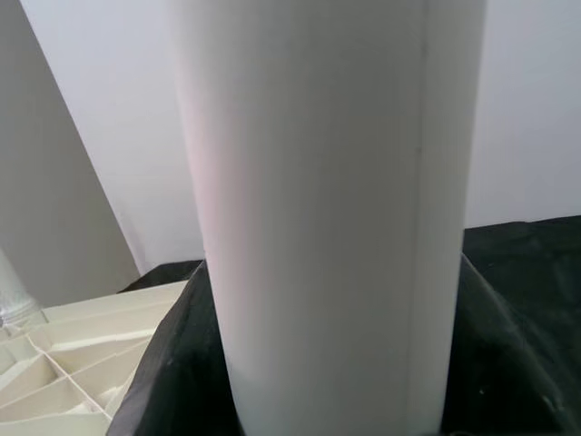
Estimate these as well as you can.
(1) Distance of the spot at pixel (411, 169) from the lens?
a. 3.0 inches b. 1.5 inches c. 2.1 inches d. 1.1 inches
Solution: c
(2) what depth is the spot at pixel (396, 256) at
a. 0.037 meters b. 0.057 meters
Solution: b
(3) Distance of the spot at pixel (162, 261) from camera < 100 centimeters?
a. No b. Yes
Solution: b
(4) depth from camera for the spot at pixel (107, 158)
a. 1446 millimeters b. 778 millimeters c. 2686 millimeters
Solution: b
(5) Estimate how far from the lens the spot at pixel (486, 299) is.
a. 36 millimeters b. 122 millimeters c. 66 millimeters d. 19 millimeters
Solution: c
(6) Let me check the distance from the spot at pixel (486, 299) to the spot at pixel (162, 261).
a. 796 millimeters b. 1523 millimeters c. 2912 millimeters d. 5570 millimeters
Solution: a
